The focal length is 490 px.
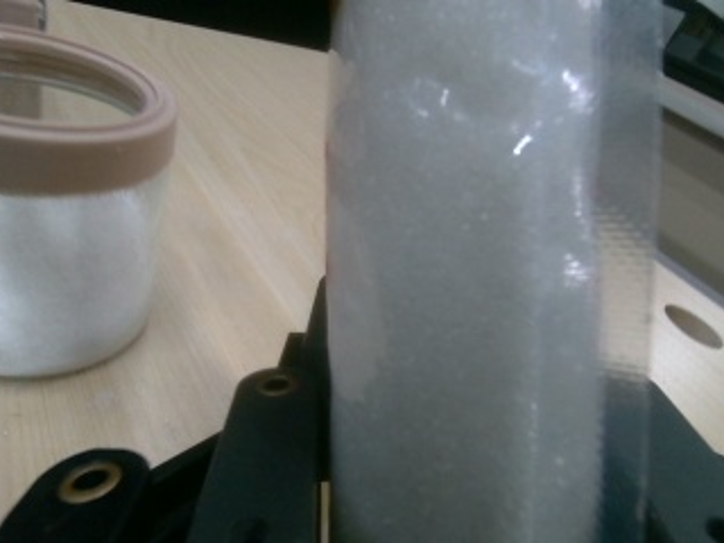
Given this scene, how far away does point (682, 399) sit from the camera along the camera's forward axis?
0.950 ft

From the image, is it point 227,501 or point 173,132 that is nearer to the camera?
point 227,501

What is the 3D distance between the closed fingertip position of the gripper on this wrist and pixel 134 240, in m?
0.10

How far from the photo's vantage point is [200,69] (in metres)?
0.45

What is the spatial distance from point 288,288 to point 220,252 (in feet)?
0.14

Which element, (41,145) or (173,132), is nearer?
(41,145)

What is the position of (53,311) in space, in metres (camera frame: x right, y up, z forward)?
(-0.097, -0.013, 0.156)

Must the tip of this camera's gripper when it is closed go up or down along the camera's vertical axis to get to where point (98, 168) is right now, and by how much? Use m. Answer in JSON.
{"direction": "up", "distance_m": 0.036}

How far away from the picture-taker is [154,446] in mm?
167

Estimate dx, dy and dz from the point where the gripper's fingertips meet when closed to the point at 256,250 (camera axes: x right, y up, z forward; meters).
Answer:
(-0.069, 0.020, 0.160)

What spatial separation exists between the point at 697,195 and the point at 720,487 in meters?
1.21

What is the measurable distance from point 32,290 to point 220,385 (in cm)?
7.5

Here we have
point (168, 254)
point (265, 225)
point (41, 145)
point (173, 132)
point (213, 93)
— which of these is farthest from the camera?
point (213, 93)

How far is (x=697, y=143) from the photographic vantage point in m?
1.03

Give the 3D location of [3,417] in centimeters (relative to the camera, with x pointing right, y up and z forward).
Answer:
(-11.4, -4.7, 15.7)

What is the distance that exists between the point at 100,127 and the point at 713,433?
1.089 feet

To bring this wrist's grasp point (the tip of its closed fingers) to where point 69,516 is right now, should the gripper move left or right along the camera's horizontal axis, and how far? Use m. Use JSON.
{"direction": "left", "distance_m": 0.046}

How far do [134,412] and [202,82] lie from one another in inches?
13.20

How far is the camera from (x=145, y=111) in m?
0.15

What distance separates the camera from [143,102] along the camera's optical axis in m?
0.16

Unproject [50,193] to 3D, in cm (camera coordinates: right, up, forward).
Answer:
(-8.0, 2.0, 12.8)

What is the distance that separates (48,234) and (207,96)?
305 millimetres

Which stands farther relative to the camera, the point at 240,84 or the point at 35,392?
the point at 240,84

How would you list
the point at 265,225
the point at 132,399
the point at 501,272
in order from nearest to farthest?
the point at 501,272
the point at 132,399
the point at 265,225

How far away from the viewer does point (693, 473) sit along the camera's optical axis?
6.3 cm

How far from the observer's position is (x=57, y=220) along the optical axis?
135 mm

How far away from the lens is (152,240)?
0.590 feet
